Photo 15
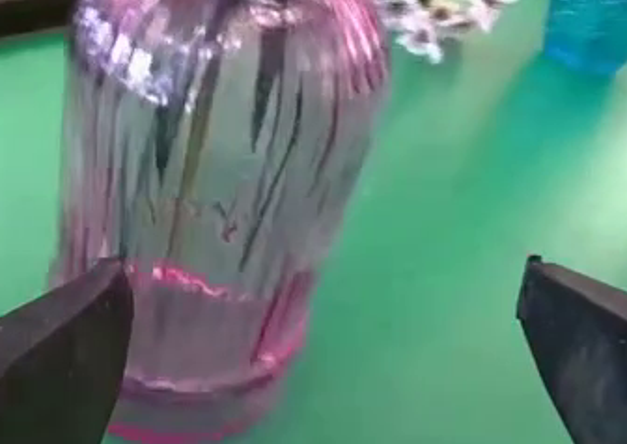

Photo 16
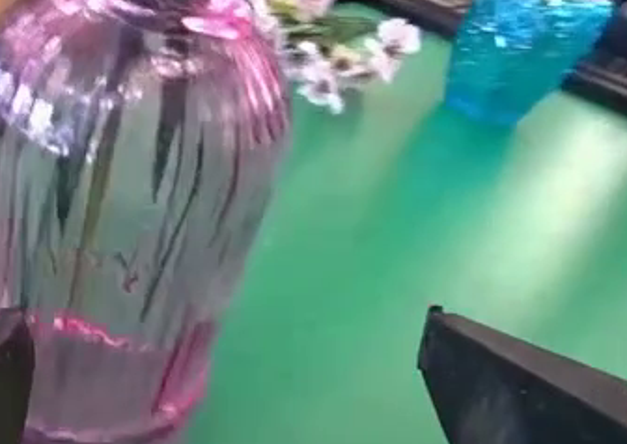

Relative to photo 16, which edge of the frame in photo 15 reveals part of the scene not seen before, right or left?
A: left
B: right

A: left

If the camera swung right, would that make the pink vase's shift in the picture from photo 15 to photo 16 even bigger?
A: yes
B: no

A: yes

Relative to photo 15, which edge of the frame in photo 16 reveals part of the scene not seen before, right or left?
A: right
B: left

A: right

